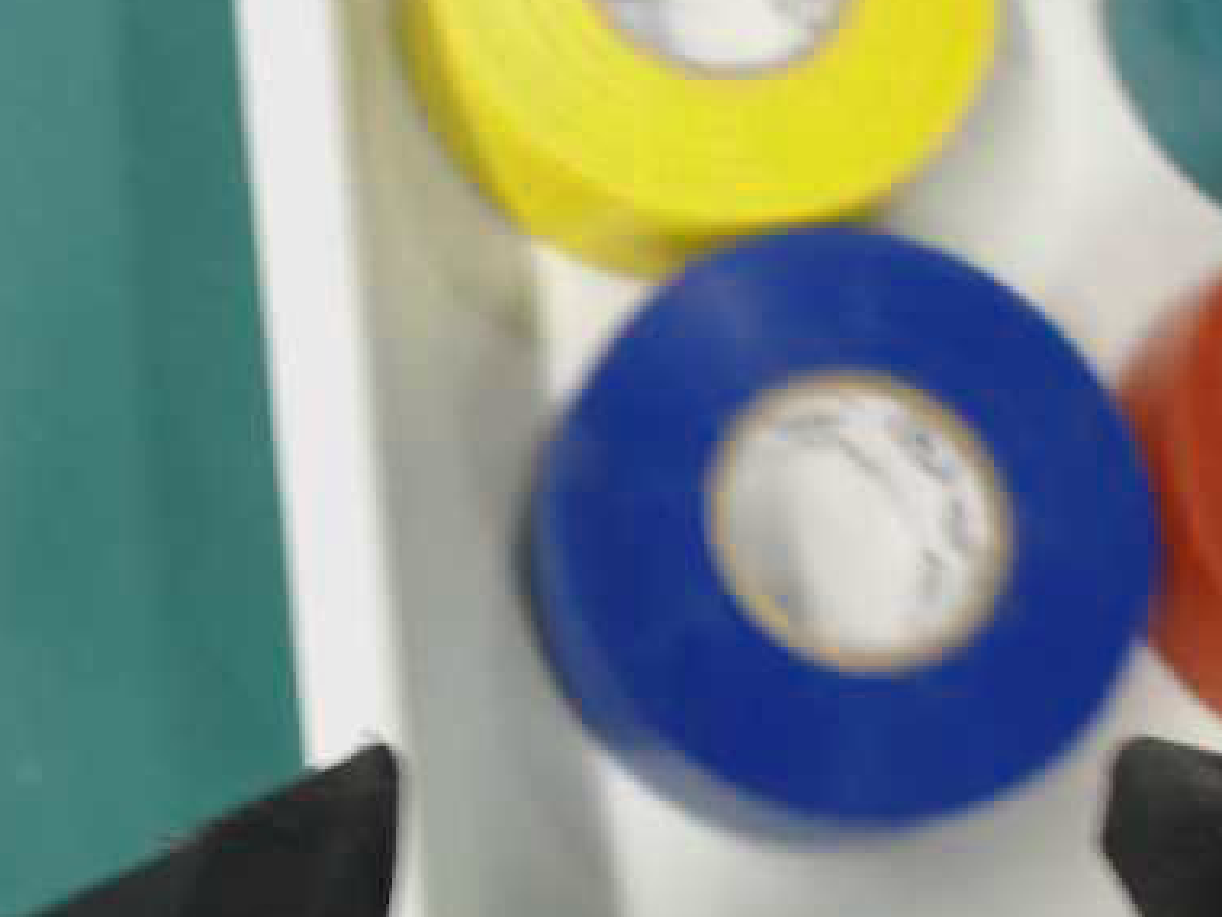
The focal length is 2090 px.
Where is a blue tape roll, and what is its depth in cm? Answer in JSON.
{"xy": [757, 731], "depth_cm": 24.1}
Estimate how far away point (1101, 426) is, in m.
0.255
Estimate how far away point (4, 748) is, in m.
0.250
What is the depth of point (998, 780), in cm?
24.4
